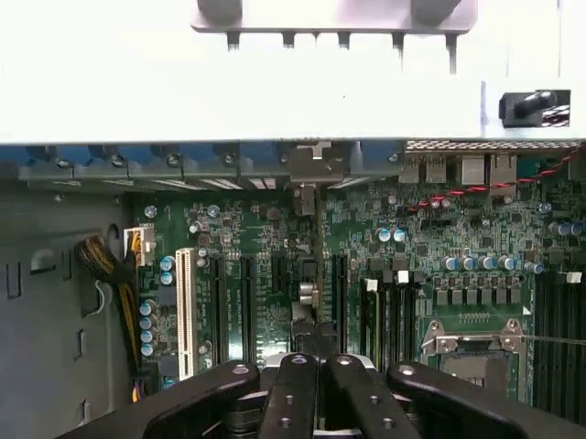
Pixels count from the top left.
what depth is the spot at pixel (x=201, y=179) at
The z-distance from the camera to the spot at pixel (x=201, y=179) is 15.2 cm.
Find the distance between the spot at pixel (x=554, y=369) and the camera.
Measured from the camera, the spot at pixel (x=554, y=369) is 25.4 cm away.
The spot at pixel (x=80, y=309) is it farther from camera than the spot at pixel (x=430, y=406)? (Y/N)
Y
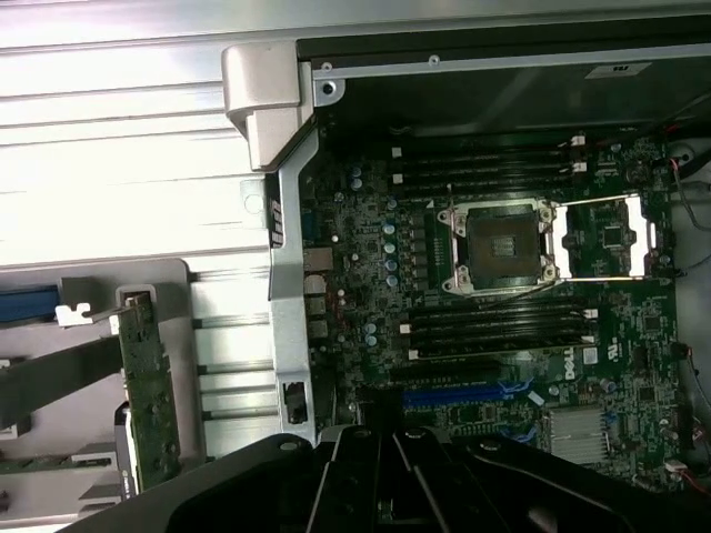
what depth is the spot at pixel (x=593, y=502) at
The z-distance from the camera to the spot at pixel (x=593, y=502) is 7.9 cm.
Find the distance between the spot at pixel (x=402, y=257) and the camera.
Measured from the camera, the spot at pixel (x=402, y=257) is 35.1 cm away.
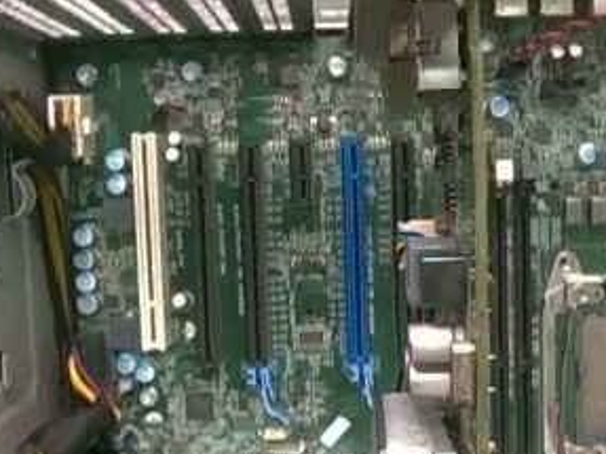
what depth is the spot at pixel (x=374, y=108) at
The z-distance from the camera to the spot at pixel (x=374, y=108) is 33.9 cm.
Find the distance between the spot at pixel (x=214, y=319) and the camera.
Measured from the camera, the spot at pixel (x=214, y=319) is 34.1 cm away.
